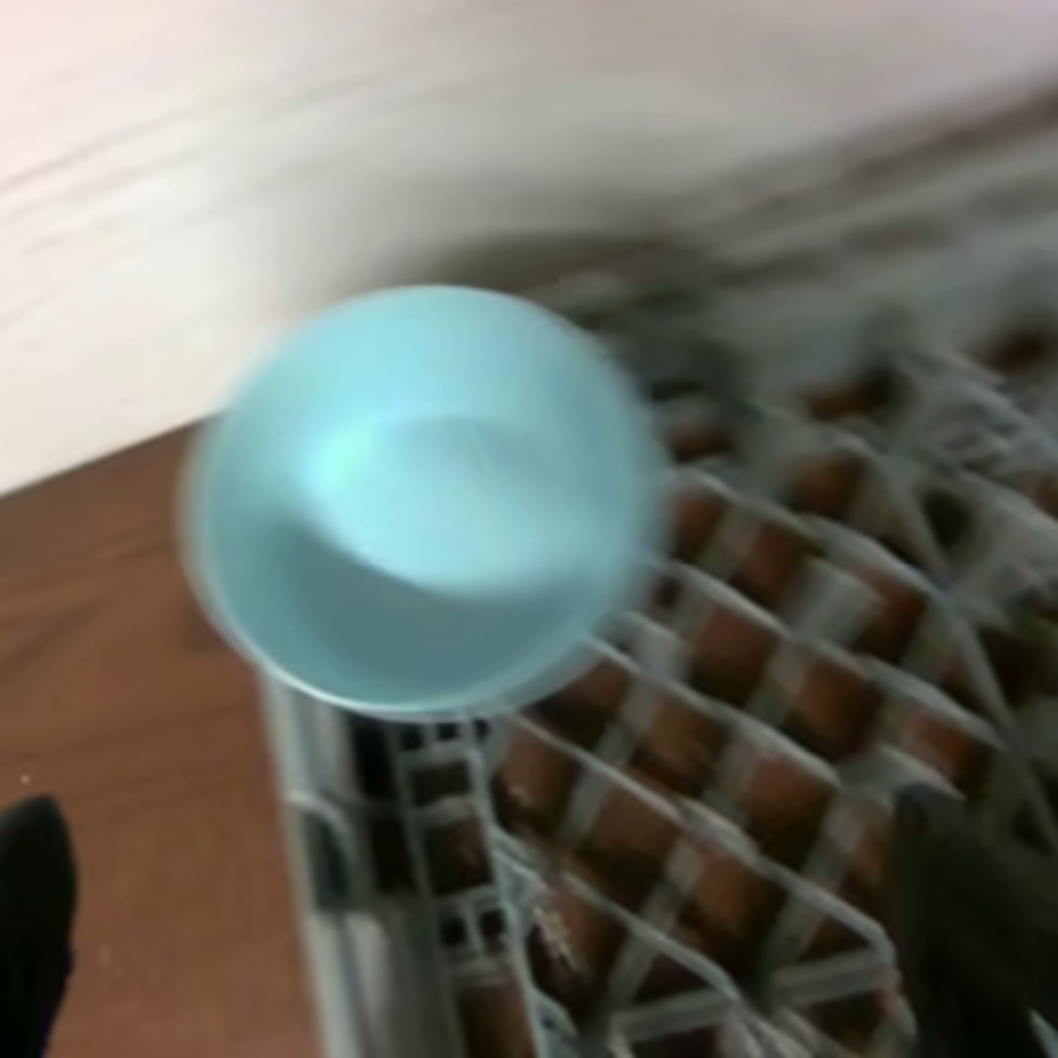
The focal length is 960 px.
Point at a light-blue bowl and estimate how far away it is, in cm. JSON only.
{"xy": [421, 518], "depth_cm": 28.9}
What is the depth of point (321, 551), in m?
0.29
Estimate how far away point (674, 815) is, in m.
0.33
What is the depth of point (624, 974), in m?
0.31
